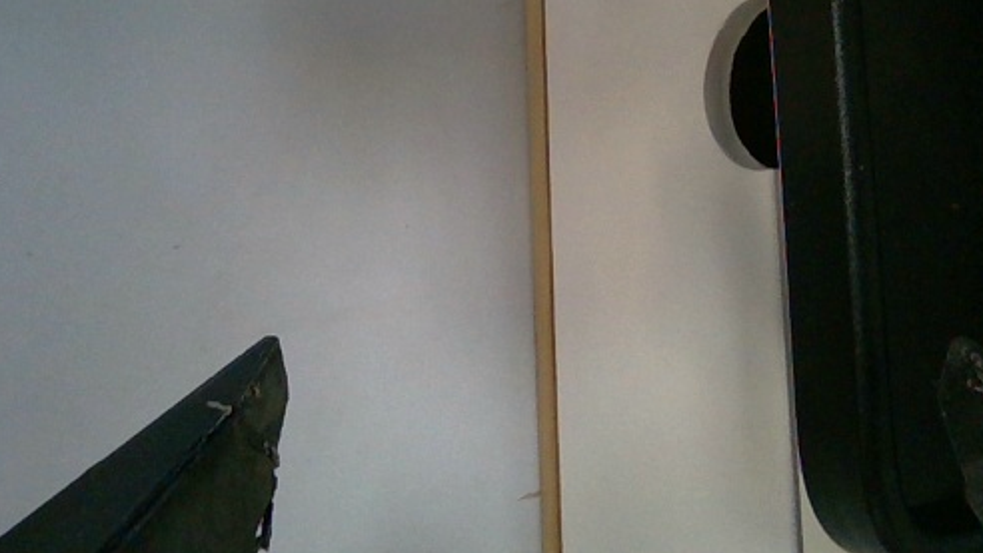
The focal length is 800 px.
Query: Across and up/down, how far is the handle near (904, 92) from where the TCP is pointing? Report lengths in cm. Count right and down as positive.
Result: [4.8, -2.1]
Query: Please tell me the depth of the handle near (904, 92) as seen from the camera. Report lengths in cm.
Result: 12.1
